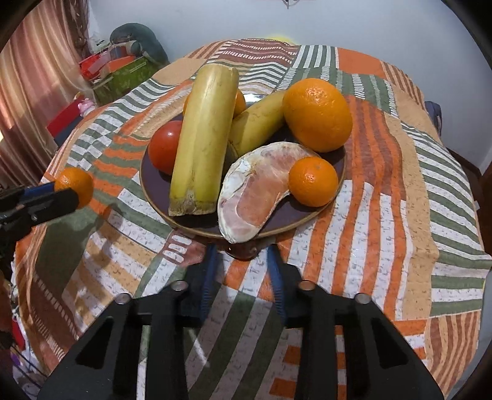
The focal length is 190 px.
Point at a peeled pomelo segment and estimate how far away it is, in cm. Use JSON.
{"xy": [255, 194], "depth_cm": 12.0}
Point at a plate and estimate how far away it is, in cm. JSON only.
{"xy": [153, 185], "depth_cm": 14.8}
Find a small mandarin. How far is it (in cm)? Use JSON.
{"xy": [311, 181], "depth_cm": 11.1}
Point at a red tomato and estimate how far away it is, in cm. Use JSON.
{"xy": [166, 146], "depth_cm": 13.2}
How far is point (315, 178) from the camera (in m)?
0.11
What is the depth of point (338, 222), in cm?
12.8
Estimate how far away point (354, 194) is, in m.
0.13
